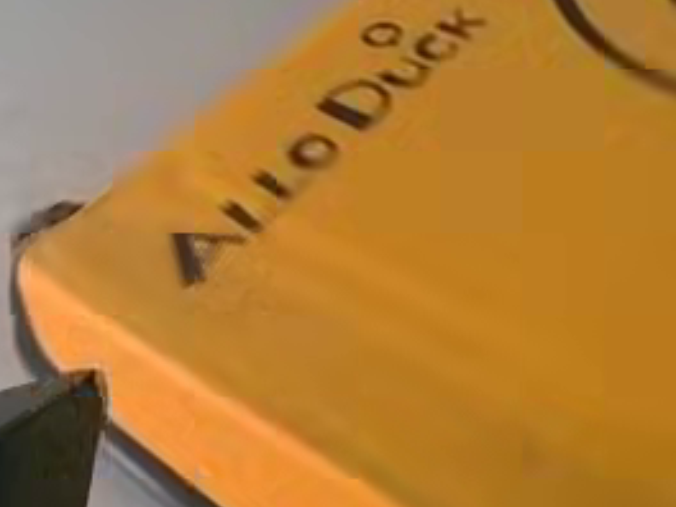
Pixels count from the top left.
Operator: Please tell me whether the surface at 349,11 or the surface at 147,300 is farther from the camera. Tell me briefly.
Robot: The surface at 349,11, by depth.
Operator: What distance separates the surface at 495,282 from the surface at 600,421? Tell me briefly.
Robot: Looks like 3.1 cm.
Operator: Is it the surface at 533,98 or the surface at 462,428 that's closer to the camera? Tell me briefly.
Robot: The surface at 462,428 is in front.
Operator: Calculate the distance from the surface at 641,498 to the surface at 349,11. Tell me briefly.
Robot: approx 12.6 cm
